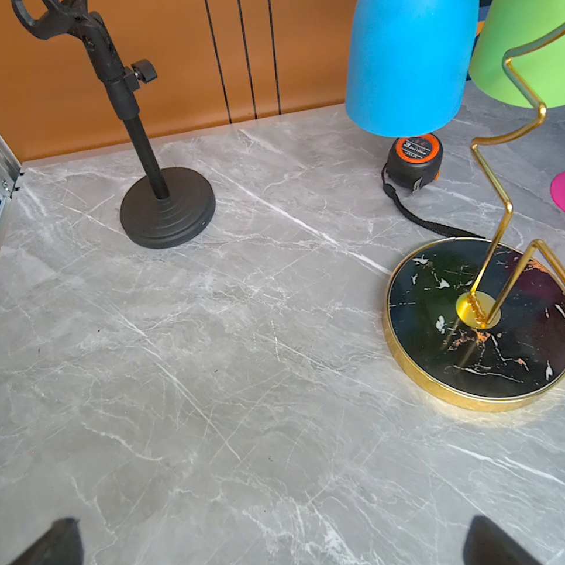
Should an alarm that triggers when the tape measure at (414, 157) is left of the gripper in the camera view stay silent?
Yes.
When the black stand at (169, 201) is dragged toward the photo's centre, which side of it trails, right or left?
Left.
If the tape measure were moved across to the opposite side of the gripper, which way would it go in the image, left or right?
Left.
